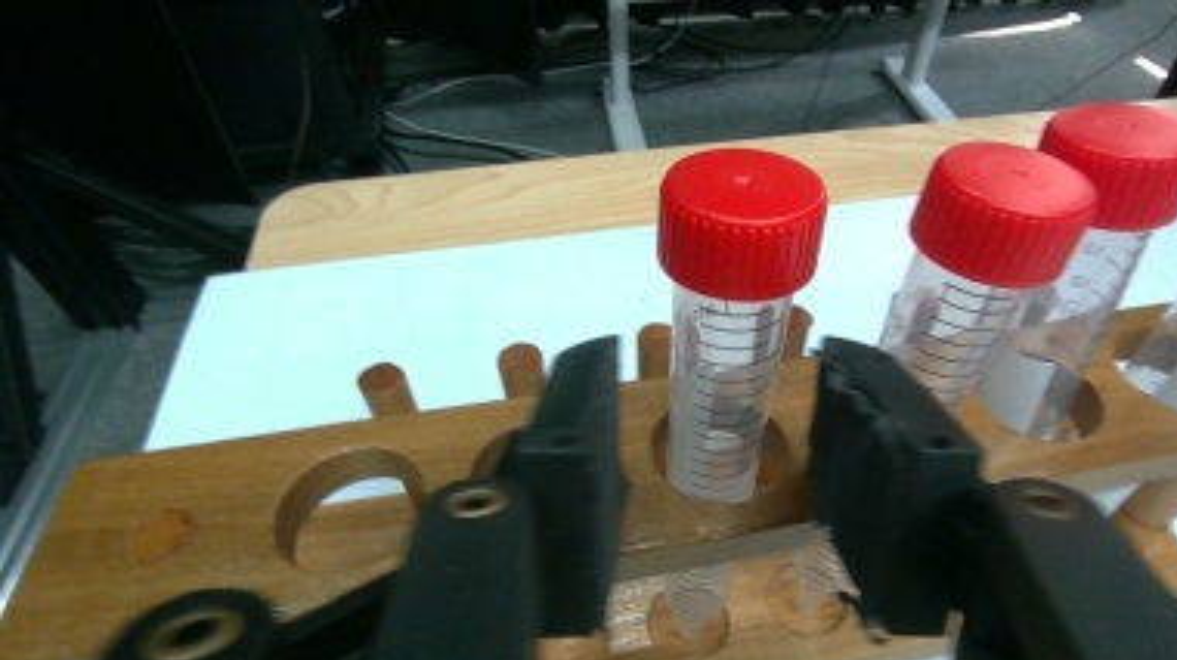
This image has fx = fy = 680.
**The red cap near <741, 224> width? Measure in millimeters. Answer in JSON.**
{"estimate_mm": 20}

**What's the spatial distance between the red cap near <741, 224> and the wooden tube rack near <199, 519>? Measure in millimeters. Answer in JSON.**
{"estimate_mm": 94}

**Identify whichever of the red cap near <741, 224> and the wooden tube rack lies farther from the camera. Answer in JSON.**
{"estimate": "wooden tube rack"}

